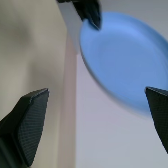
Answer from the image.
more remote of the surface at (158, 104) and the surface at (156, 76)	the surface at (156, 76)
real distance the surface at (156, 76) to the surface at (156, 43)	0.078 m
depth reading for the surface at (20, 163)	0.064 m
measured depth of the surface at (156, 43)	0.278 m
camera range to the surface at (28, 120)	0.067 m
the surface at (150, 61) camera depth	0.257 m
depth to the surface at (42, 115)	0.088 m
